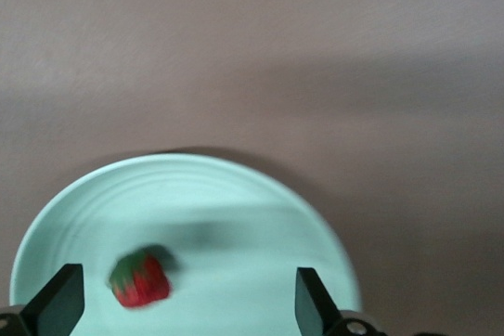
Does the gripper's current heading miss the mint-green plate located at <238, 230> by a distance exceeding 3.9 cm? Reply YES or NO.
NO.

Judging by the photo, are the gripper fingertips left of the small red strawberry located at <138, 280> or right of it?
right

